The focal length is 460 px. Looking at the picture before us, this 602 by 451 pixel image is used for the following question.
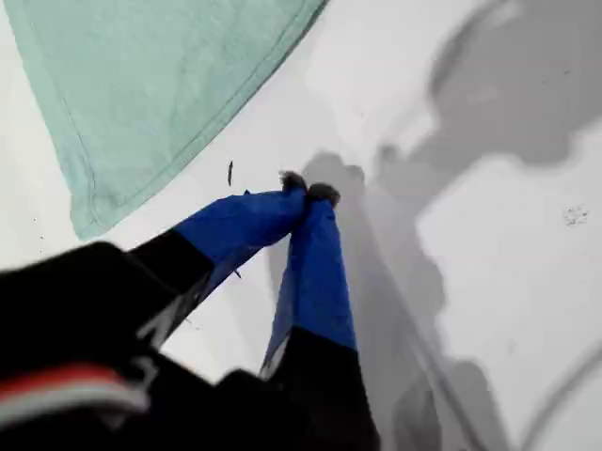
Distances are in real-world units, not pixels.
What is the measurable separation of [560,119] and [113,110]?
0.225m

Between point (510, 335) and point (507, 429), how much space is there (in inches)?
1.43

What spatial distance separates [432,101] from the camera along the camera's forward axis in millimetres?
172

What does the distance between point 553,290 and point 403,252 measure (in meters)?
0.053

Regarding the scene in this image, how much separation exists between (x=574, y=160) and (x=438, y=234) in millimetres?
50

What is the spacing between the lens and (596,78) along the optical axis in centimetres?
14.5

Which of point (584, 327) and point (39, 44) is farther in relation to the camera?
point (39, 44)

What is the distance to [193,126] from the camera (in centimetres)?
23.7

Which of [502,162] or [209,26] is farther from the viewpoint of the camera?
[209,26]

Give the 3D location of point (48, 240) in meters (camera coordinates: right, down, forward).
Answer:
(-0.169, 0.010, 0.315)

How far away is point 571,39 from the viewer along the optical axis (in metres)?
0.147

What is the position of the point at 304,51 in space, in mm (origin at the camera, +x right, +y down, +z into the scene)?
(3, -75, 197)

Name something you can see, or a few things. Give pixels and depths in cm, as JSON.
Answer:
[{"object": "sleeve", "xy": [142, 85], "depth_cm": 25.2}]

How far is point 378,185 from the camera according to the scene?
0.187 meters

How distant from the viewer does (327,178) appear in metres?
0.199

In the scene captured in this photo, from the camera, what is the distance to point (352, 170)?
192mm

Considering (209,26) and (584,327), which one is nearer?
(584,327)

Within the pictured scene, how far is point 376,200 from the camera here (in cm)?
18.8
